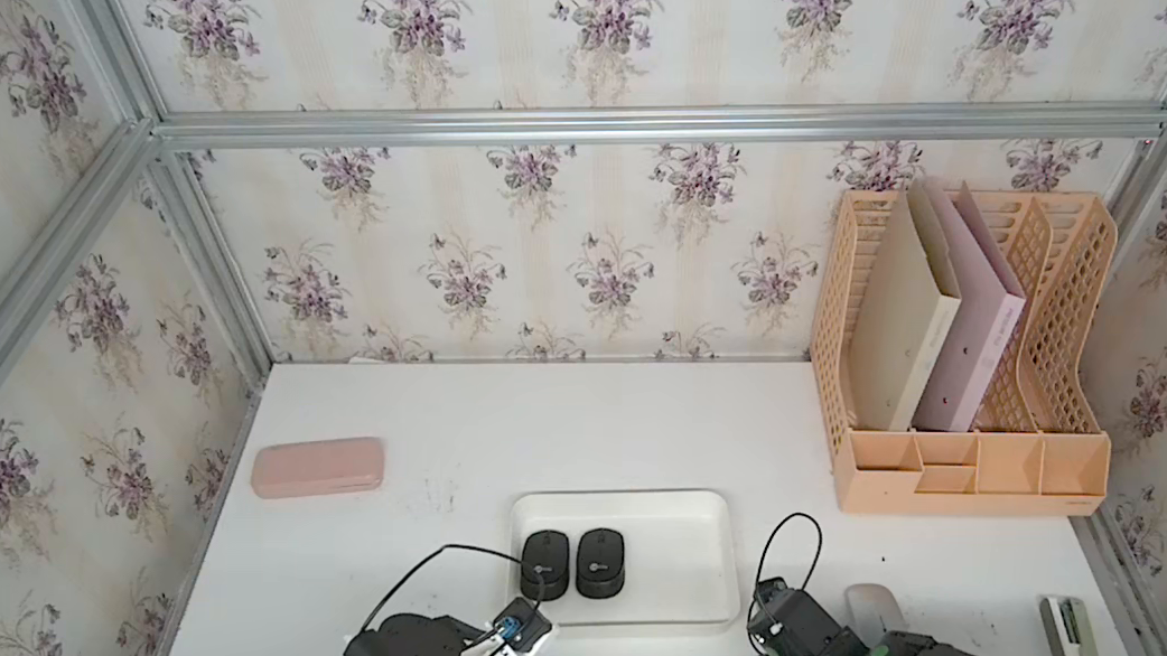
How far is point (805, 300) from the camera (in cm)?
118.9
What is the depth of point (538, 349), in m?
1.254
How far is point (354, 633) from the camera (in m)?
0.518
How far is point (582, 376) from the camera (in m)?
1.261
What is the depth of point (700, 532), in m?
1.034
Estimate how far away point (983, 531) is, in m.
1.043
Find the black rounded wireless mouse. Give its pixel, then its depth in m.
(599, 561), 0.970 m
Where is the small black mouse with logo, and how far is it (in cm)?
(547, 562), 97.9 cm
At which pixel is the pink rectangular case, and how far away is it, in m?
(333, 466), 1.079 m
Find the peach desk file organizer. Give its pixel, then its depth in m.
(1037, 443), 1.024 m
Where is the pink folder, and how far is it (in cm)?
(992, 299), 89.4 cm
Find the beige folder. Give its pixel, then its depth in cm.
(905, 293), 102.5 cm
